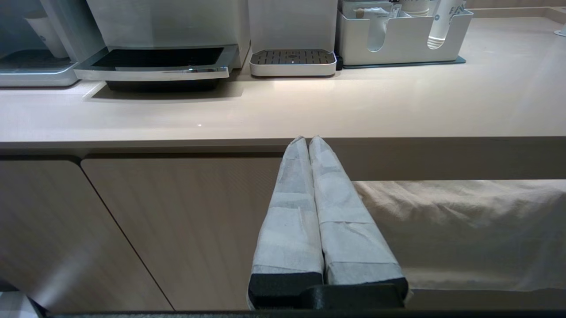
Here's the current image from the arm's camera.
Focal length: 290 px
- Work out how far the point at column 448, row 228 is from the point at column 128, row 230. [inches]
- about 31.5 inches
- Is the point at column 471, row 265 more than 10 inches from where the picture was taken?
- yes
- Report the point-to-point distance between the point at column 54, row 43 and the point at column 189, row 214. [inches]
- about 19.4 inches
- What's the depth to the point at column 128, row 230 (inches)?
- about 24.7 inches
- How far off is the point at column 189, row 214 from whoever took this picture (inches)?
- about 22.9 inches
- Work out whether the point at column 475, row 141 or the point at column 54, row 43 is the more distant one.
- the point at column 54, row 43
